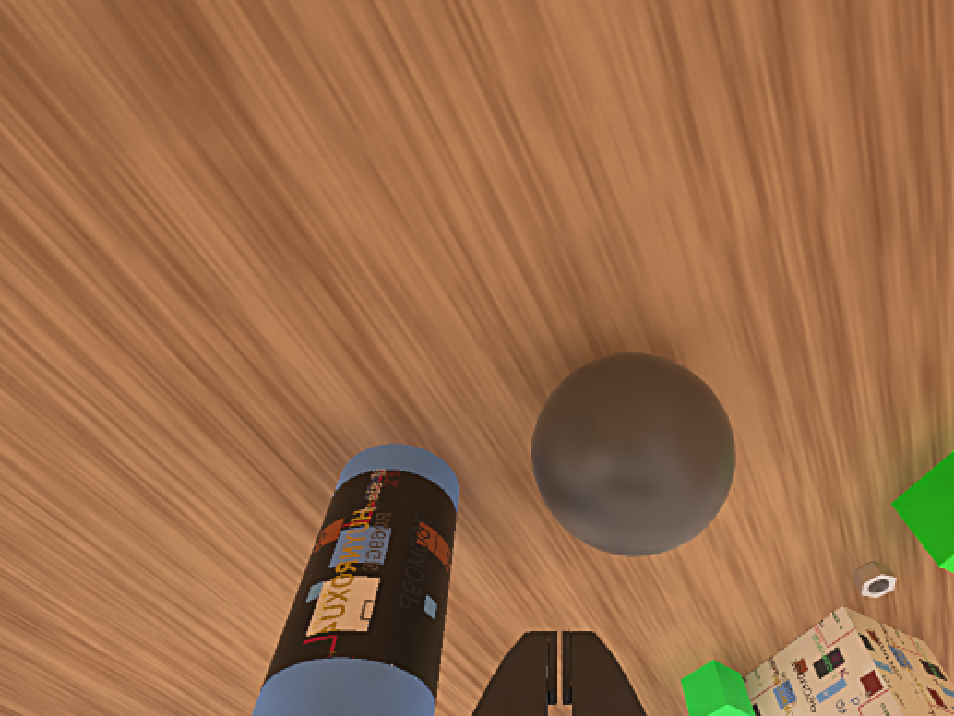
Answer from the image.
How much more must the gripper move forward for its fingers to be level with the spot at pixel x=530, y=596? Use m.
0.117 m
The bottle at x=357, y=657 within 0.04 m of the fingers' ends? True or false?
false
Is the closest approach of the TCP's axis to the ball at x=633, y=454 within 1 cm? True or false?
false
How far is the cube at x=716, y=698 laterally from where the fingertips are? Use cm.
8.5 cm to the right
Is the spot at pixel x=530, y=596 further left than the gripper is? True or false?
true
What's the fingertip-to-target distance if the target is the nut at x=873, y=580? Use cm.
22.1 cm
